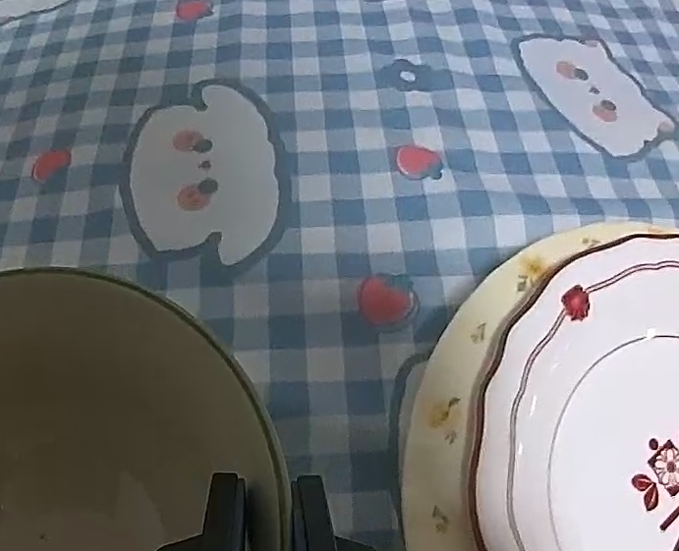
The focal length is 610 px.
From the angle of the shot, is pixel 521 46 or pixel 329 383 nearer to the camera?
pixel 329 383

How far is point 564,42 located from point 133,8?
0.899ft

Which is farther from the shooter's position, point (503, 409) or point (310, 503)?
point (503, 409)

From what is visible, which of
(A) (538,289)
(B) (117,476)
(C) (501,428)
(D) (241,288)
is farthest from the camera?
(D) (241,288)

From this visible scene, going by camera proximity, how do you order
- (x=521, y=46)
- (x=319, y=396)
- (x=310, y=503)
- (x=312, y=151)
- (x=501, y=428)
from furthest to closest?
(x=521, y=46) > (x=312, y=151) > (x=319, y=396) > (x=501, y=428) > (x=310, y=503)

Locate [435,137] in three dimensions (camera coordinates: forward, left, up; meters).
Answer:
(0.295, -0.049, 0.069)

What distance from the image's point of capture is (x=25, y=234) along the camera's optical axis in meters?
0.26

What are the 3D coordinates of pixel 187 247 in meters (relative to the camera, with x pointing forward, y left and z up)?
(0.260, 0.066, 0.013)

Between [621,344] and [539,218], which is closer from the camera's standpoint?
[621,344]

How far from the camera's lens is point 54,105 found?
0.31 metres

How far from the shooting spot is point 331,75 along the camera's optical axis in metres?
0.32

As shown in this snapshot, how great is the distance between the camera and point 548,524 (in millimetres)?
176

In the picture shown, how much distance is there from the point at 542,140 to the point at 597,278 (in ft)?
0.40

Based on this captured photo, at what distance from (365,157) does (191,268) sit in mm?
99

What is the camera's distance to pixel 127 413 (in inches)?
5.56

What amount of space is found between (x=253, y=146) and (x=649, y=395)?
8.22 inches

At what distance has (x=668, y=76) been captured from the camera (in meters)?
0.34

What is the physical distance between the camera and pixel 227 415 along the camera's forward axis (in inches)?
4.76

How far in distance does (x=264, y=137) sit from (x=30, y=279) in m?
0.18

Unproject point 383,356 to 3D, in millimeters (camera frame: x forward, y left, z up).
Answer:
(237, -18, -31)

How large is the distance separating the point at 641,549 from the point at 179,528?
15.5cm

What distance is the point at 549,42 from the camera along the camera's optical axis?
1.119 feet

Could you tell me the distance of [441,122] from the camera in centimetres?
30.0
